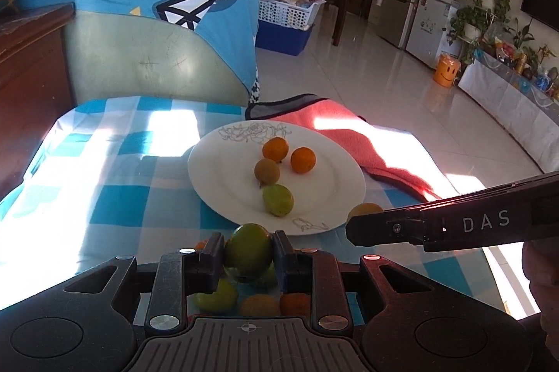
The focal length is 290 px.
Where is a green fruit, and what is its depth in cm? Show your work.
Position in the image: (249, 252)
Edge pixels: (231, 235), (268, 267)
Size in pixels = √((268 − 231)² + (267 − 235)²) = 49 px
True size ≈ 2.4 cm
Distance = focal length × true size ÷ size in pixels = 290 × 2.4 ÷ 49 = 14.2 cm
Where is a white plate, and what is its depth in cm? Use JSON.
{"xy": [335, 196], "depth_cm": 30.8}
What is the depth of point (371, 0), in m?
3.569
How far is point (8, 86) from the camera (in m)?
0.240
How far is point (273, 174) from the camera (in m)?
0.310
